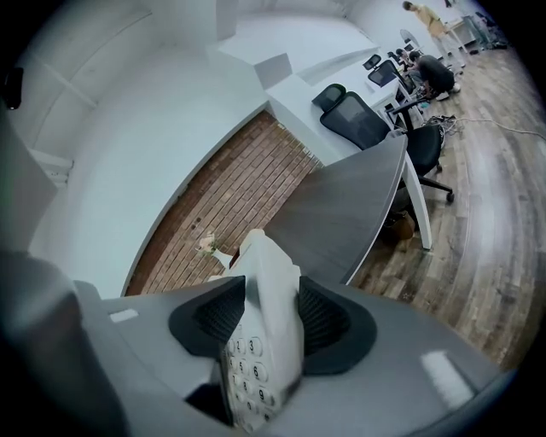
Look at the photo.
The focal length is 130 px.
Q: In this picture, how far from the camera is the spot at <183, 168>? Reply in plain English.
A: The depth is 777 mm.
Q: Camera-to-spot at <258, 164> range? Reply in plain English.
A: I'd say 1041 mm.
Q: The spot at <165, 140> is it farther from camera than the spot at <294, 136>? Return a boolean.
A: false
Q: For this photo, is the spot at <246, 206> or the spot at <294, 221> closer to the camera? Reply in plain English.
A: I'd say the spot at <294, 221>.
